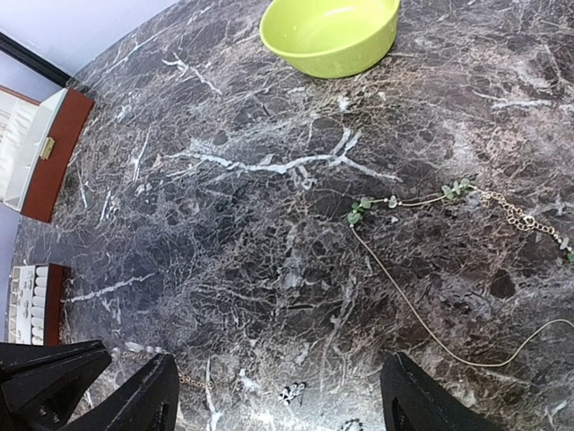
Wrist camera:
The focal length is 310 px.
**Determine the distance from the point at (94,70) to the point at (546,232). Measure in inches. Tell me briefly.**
The distance separating the point at (94,70) and the point at (546,232) is roughly 29.4 in.

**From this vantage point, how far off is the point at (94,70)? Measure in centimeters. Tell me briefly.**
Measured from the camera, the point at (94,70) is 52.5 cm away.

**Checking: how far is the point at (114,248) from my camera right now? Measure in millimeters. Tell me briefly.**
Along the camera's viewing axis, the point at (114,248) is 303 mm out.

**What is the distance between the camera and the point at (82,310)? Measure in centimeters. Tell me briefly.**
Looking through the camera, the point at (82,310) is about 30.9 cm away.

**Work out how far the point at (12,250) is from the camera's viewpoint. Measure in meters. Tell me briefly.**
The point at (12,250) appears at a camera distance of 0.517 m.

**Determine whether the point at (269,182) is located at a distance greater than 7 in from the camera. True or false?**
true

